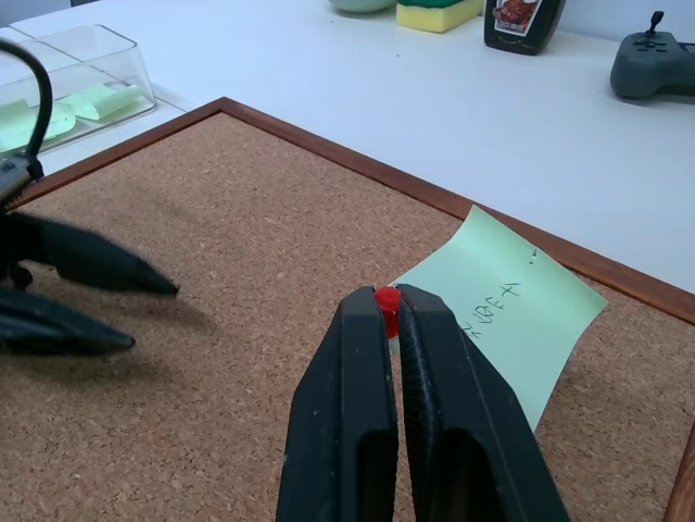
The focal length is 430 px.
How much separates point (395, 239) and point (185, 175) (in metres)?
0.157

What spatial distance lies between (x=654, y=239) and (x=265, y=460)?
0.786 ft

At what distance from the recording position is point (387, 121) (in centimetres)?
35.7

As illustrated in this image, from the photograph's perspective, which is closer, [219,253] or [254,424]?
[254,424]

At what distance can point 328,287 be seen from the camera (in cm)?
21.6

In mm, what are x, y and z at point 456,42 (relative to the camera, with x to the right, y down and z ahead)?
(132, -251, 488)

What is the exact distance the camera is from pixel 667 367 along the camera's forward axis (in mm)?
178

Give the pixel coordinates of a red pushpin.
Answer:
(387, 305)

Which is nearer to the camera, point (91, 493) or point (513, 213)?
point (91, 493)

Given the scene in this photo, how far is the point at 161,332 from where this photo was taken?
0.200 metres

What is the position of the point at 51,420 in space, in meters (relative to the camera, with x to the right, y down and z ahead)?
(-0.118, 0.065, 0.171)

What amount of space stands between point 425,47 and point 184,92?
10.55 inches

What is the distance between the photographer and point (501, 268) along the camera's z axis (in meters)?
0.155

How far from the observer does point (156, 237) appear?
0.249 metres

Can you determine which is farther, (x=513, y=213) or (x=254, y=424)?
(x=513, y=213)

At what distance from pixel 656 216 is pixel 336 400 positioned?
0.276 m

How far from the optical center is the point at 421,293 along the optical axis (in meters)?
0.094

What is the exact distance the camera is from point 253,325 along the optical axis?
0.201m

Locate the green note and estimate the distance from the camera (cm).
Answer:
[505,307], 14.3 cm
